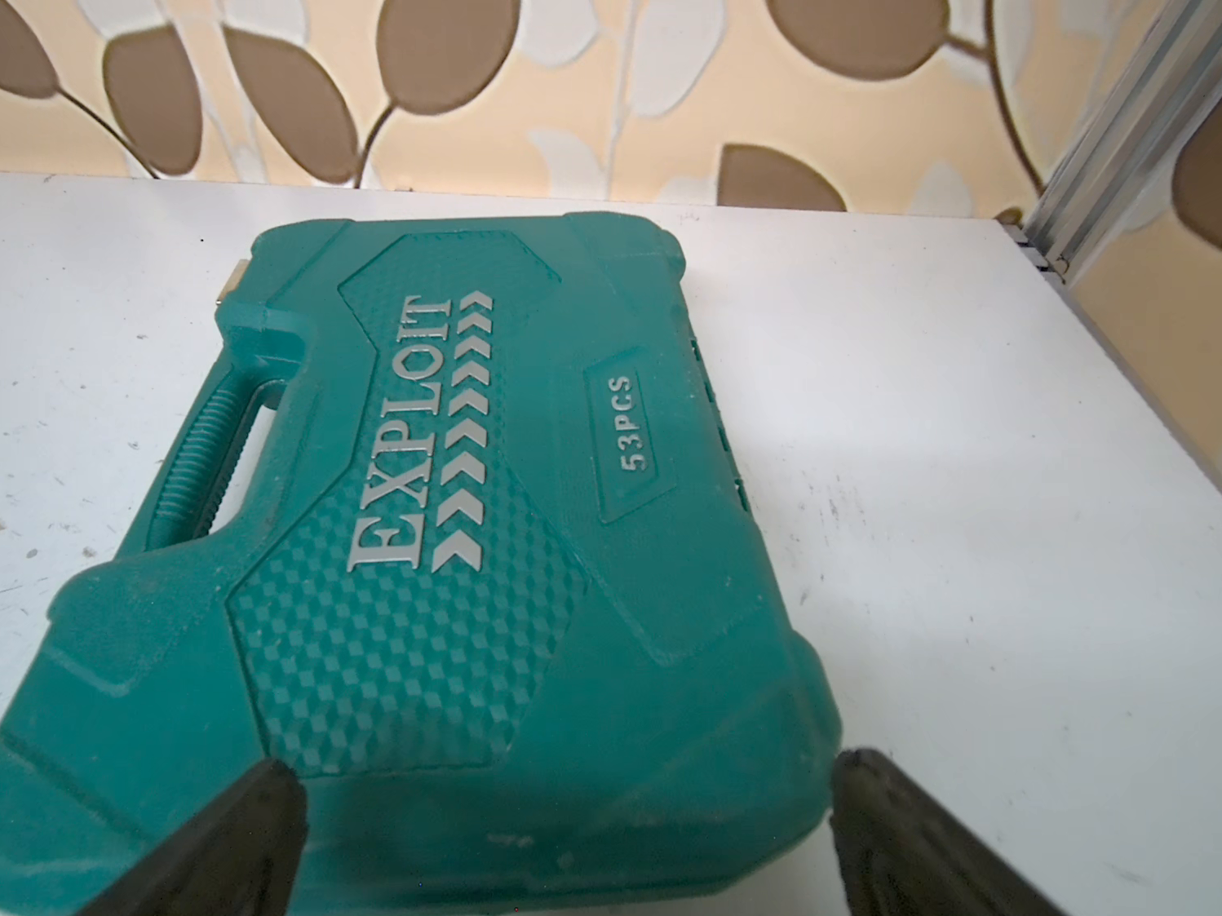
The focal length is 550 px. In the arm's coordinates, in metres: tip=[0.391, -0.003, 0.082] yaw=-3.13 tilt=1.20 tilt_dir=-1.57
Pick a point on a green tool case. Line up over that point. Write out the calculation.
Green tool case: pixel (477, 613)
Going straight down, the gripper lands at: (581, 822)
Offset right in the image ≈ -0.025 m
Offset up in the image ≈ 0.042 m
Image right, in the arm's axes = (cos(yaw), sin(yaw)) = (cos(-3.13), sin(-3.13)) = (-1.000, -0.012)
Image up, in the arm's axes = (-sin(yaw), cos(yaw)) = (0.012, -1.000)
Move = offset right × image right + offset up × image up = -0.025 × (-1.000, -0.012) + 0.042 × (0.012, -1.000) = (0.026, -0.042) m
New position = tip + move = (0.391, -0.003) + (0.026, -0.042) = (0.417, -0.045) m
Distance to move = √(0.026² + (-0.042)²) = 0.049 m
Lined up to begin with (within 0.02 m)? 0.049 ≥ 0.02, so no
